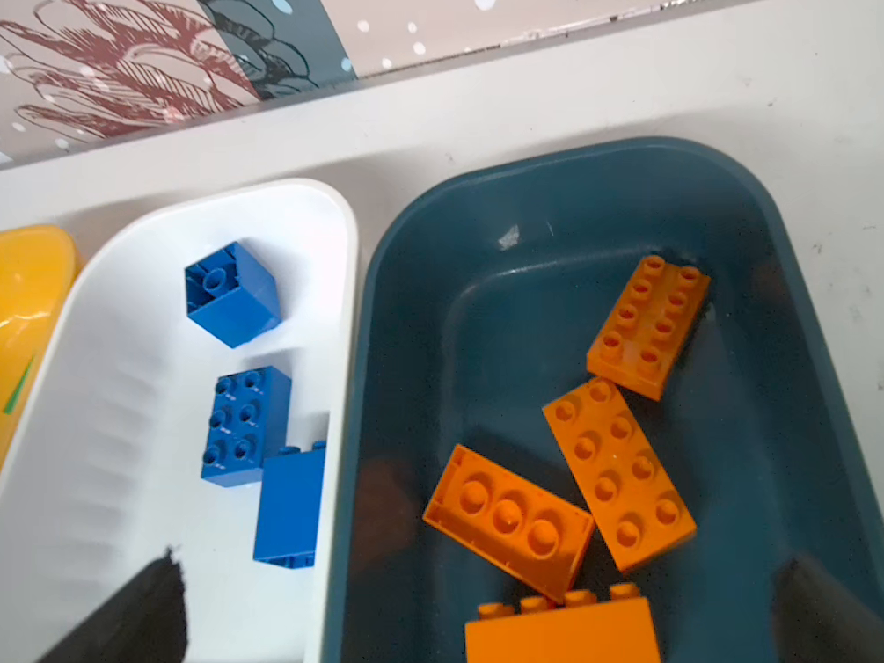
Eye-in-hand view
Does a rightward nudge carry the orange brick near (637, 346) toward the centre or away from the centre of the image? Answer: away from the centre
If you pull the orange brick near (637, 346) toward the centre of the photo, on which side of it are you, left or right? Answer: left
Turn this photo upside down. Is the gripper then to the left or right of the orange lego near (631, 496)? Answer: right
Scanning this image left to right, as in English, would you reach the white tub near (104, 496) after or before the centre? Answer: before
